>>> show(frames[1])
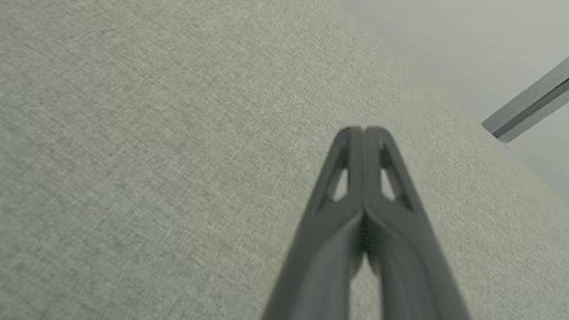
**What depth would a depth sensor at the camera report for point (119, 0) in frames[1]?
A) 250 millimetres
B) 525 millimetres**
A)

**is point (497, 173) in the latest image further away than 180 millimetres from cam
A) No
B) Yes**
B)

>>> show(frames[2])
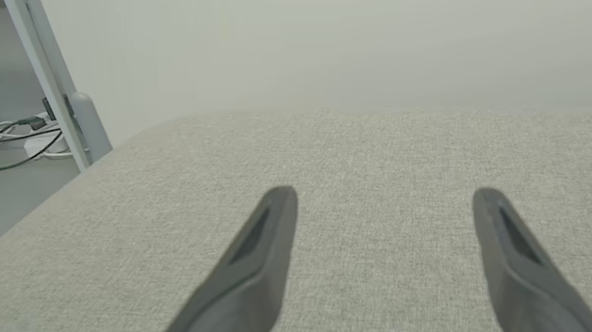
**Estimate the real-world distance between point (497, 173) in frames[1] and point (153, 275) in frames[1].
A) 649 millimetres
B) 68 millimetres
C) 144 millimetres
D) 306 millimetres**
D)

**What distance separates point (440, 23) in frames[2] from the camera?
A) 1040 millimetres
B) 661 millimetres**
B)

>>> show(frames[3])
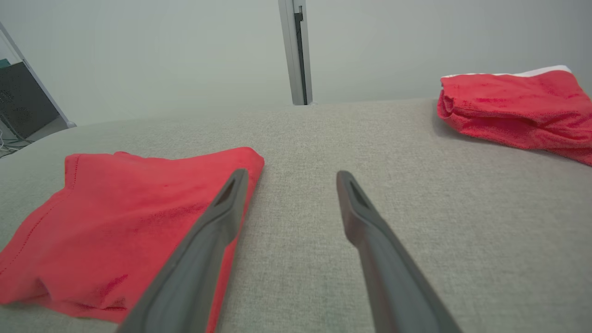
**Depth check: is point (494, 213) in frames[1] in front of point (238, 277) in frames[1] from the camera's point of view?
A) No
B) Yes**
A)

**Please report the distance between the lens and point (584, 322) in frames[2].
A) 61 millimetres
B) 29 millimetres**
A)

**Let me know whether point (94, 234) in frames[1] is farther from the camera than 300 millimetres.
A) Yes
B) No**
B)

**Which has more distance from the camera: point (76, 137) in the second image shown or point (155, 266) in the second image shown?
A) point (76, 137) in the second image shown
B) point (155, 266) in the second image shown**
A)

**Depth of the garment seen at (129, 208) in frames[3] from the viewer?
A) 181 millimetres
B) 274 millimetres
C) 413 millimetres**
A)

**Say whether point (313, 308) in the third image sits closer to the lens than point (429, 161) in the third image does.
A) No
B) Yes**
B)

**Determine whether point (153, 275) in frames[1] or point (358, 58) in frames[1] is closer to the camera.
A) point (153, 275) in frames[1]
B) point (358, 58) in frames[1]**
A)

